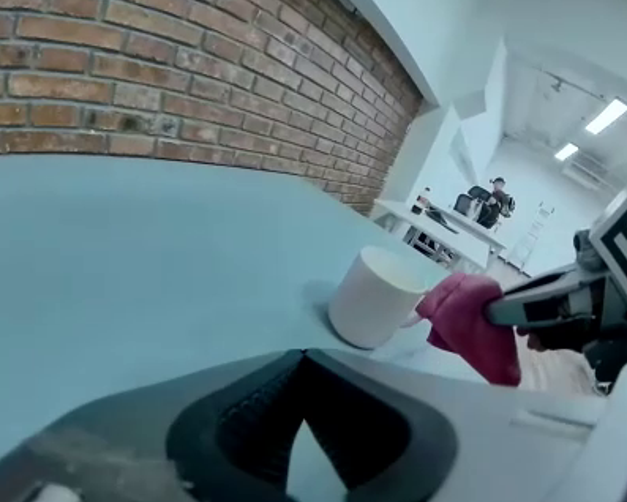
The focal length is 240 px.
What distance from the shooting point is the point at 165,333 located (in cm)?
18.1

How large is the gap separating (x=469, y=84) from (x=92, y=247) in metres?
1.759

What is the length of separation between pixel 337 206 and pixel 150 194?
528mm

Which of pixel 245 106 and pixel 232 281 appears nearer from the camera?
pixel 232 281

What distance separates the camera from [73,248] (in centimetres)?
19.5

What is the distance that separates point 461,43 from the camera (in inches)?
40.06

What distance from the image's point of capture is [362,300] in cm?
24.4

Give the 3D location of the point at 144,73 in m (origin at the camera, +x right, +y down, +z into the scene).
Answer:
(-0.372, -0.393, 0.371)

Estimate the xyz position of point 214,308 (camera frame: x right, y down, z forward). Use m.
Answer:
(-0.100, 0.060, 0.229)

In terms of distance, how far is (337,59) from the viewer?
28.05 inches

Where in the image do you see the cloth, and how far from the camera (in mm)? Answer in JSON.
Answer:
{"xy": [473, 322], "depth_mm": 235}

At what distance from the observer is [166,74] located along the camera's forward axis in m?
0.408

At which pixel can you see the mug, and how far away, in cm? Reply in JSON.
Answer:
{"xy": [382, 294], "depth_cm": 23.0}

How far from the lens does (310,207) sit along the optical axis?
2.075 ft

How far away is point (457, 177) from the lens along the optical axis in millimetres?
2924

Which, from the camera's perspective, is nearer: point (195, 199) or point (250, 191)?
point (195, 199)

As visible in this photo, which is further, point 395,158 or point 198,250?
point 395,158

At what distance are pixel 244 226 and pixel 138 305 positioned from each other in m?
0.238

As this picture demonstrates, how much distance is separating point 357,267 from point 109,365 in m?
0.238
